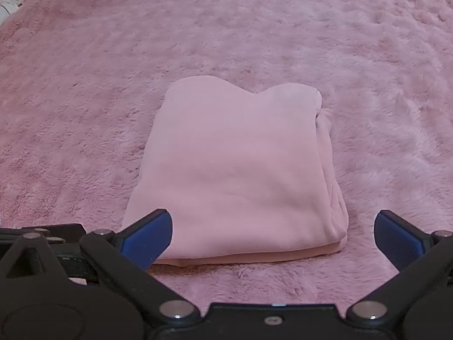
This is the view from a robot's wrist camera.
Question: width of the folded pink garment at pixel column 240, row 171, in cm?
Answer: 22.7 centimetres

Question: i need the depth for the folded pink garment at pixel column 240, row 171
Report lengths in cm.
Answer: 34.0 centimetres

